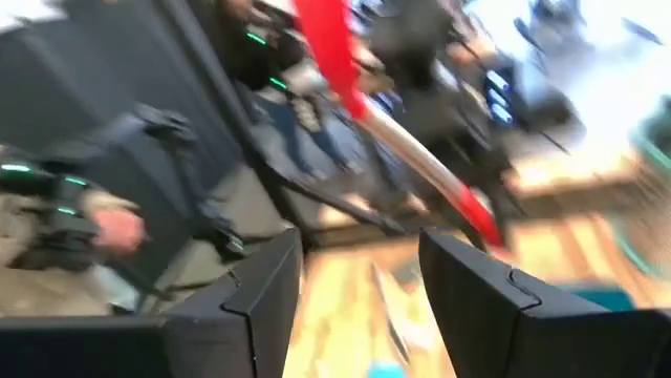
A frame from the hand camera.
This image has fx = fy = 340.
**Question:** What depth does the camera see the point at (55,67) at? Reply in plain English.
**Answer:** Looks like 2008 mm.

**Question:** 2000 mm — is the point at (404,247) closer than that to the camera? (yes/no)
**Answer:** yes

**Question:** Less than 560 mm from the camera: is that where the point at (457,132) is? (yes/no)
**Answer:** yes

**Question:** Give an estimate of the distance between the point at (55,67) and the point at (111,87). Reply in plain English.
**Answer:** About 341 mm apart.

**Question:** Given the point at (425,38) and the point at (577,165), return the one farther from the camera. Reply in plain English.
**Answer:** The point at (577,165) lies farther out.

